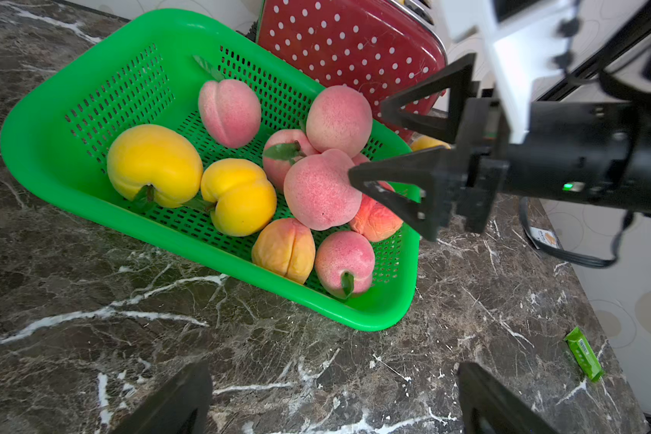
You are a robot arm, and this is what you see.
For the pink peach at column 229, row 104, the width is 7 centimeters.
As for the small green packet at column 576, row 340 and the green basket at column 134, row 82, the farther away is the small green packet.
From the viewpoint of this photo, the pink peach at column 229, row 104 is 31 centimeters away.
